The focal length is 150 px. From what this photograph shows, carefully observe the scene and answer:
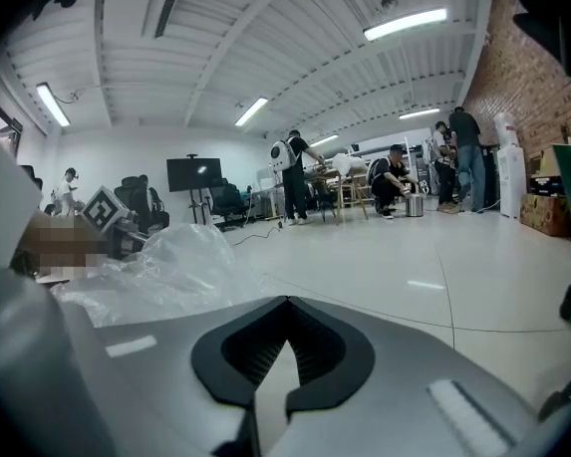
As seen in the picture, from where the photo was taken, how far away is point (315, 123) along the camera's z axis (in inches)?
163.34

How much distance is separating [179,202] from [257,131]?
3.322 meters

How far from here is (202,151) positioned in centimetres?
337.9

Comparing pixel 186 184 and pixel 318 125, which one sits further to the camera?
pixel 318 125

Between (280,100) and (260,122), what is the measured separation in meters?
1.233

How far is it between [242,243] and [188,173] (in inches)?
97.64

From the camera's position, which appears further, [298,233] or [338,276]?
[298,233]

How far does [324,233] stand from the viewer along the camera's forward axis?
5.152 feet

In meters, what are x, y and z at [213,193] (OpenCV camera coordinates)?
(-1.585, -0.765, 3.099)

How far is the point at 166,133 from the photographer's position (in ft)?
8.920

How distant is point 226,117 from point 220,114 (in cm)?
22.2

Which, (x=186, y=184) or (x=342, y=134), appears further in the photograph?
(x=342, y=134)

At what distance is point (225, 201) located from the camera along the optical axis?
3229 millimetres

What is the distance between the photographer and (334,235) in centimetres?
141.0

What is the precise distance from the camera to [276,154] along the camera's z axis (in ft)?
6.811

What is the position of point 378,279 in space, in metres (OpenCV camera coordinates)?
(0.396, 0.220, 0.563)

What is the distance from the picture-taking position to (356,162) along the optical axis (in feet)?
5.237
